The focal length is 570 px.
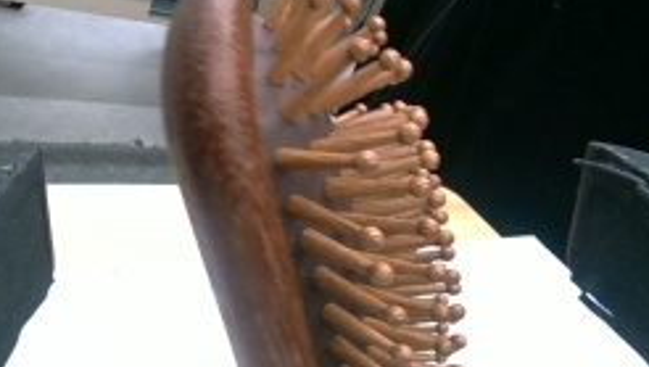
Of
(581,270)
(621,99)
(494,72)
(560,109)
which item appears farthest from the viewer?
(494,72)

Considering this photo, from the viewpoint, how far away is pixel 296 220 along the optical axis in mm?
70

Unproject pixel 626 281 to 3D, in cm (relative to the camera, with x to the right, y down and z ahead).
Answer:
(4.3, 1.4, 9.1)

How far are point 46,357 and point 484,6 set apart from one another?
1.287 metres

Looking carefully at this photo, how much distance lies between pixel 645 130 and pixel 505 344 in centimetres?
98.4

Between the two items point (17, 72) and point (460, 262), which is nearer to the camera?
point (460, 262)

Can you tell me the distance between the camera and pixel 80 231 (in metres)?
0.332

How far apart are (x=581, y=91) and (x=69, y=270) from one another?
4.142 ft

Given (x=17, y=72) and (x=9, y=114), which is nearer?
(x=9, y=114)

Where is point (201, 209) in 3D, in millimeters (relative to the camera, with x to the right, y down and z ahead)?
(-16, 3, 71)

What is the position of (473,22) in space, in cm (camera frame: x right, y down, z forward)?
(33.9, -37.4, 134.7)

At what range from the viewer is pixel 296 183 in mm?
69

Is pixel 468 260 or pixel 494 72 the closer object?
pixel 468 260

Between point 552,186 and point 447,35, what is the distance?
16.37 inches

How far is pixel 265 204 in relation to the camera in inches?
2.78

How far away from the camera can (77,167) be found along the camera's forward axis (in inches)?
50.67

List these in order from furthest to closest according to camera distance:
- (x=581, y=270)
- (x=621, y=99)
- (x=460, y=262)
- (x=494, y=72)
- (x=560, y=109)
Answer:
(x=494, y=72)
(x=560, y=109)
(x=621, y=99)
(x=460, y=262)
(x=581, y=270)

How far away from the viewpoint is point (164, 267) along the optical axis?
322 mm

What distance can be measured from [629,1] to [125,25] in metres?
1.564

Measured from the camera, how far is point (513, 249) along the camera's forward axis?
1.711ft

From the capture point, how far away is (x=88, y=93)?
1.547 metres

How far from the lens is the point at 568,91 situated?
1.342 meters

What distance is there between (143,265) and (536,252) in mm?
359
